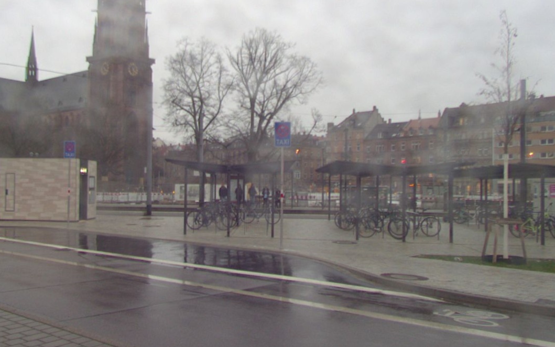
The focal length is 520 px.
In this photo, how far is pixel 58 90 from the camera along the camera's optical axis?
18.7 m

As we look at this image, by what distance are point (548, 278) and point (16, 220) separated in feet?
67.1

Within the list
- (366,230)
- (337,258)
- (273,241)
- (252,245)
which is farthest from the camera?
(366,230)

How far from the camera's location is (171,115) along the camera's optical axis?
65.0 m

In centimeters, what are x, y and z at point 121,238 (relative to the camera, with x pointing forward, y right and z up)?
(1583, -486, -198)

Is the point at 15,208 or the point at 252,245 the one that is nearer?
the point at 252,245

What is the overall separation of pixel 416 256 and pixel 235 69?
55.4m

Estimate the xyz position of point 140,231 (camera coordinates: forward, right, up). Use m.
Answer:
(19.07, -5.12, -2.13)

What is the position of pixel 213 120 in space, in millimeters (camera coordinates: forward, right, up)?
(66329, -8311, 6637)

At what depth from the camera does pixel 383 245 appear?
16473mm

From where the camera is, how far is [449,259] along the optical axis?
1346 cm

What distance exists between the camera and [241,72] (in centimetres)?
6418

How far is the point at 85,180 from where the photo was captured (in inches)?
936

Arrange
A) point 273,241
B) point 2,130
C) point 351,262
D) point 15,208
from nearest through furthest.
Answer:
point 351,262 → point 273,241 → point 15,208 → point 2,130

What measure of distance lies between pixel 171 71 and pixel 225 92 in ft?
29.6

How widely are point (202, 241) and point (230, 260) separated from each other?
4.49 meters

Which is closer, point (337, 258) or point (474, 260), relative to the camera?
point (337, 258)

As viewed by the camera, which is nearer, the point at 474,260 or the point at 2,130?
the point at 474,260

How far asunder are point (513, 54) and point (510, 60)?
202mm

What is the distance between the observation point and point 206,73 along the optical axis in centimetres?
6823

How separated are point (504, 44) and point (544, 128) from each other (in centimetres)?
215

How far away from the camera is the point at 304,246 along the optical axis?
15.2m

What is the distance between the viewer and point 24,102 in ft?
243
